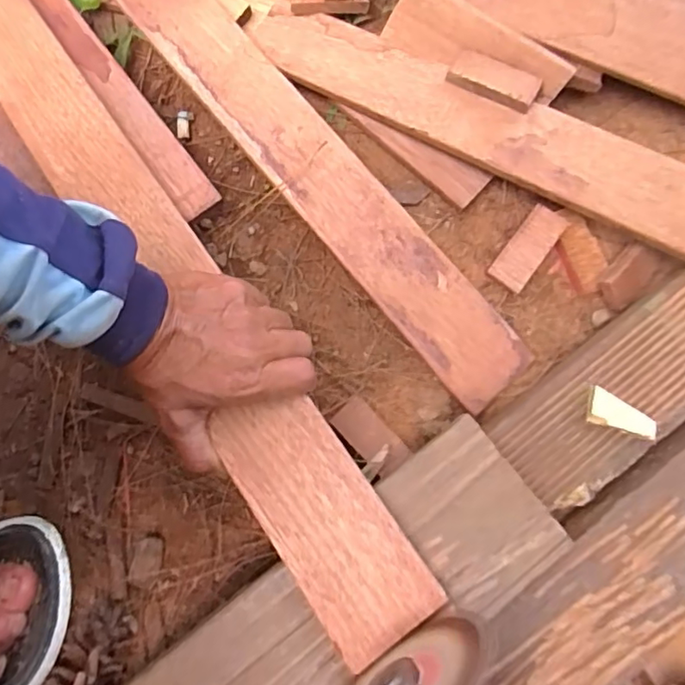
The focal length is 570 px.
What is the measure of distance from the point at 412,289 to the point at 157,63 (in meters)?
0.300

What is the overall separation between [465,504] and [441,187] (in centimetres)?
23.1

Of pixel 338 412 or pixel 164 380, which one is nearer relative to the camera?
pixel 164 380

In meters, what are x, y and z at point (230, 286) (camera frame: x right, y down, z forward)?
(-0.072, -0.038, 0.354)

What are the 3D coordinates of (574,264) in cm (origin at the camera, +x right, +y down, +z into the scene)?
(17.4, -6.5, 44.8)

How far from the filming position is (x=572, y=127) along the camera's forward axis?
42.3 cm

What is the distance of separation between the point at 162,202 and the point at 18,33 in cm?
20.4

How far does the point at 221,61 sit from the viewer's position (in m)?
0.415

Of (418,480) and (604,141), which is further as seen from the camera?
(604,141)

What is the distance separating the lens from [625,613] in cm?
38.5

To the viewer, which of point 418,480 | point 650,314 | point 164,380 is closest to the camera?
point 164,380

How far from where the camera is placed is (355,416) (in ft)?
1.415

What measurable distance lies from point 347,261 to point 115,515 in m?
0.245

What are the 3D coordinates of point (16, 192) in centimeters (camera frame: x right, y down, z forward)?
(-16.1, -7.4, 25.5)

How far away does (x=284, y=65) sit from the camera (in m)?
0.434

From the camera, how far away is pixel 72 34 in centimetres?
42.4

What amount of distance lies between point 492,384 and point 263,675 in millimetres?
231

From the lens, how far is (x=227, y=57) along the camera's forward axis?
416mm

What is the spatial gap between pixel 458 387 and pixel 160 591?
24.7 centimetres

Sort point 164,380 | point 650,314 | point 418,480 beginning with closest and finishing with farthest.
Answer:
1. point 164,380
2. point 418,480
3. point 650,314

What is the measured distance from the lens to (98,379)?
0.426 metres

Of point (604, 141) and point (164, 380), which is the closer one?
point (164, 380)

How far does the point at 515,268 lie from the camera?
44.2 centimetres
